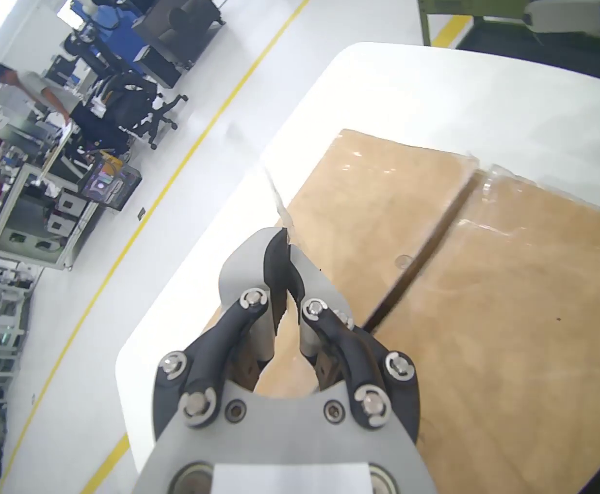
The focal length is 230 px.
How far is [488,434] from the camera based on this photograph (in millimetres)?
110

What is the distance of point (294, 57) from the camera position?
166.7 centimetres

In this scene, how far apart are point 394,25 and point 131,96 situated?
2511 mm

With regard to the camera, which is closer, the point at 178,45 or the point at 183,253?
the point at 183,253

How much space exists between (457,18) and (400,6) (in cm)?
40.2

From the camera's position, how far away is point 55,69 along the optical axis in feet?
9.866

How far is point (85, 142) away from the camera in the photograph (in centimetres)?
253.6

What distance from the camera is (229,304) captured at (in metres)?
0.092

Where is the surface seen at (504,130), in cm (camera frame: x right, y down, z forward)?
(27.0, -15.4, 29.9)

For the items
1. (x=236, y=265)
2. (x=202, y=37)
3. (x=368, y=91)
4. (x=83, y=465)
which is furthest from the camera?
(x=202, y=37)

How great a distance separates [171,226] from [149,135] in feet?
4.519

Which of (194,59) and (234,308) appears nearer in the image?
(234,308)

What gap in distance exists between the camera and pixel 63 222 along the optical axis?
2.441 metres

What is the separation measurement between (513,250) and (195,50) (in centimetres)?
378.7

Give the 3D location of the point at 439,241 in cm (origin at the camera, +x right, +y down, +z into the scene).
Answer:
(8.9, -0.3, 15.0)

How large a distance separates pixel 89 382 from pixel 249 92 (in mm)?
2737

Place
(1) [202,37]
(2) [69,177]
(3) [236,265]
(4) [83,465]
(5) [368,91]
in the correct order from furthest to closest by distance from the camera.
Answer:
(1) [202,37] → (2) [69,177] → (4) [83,465] → (5) [368,91] → (3) [236,265]

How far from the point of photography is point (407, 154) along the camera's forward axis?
6.82 inches

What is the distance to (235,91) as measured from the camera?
1935mm

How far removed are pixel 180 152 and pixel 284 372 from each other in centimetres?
242.8

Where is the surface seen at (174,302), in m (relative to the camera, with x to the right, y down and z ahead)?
(-0.294, 0.130, 0.522)

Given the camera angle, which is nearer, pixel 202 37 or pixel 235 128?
pixel 235 128

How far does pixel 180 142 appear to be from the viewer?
85.19 inches
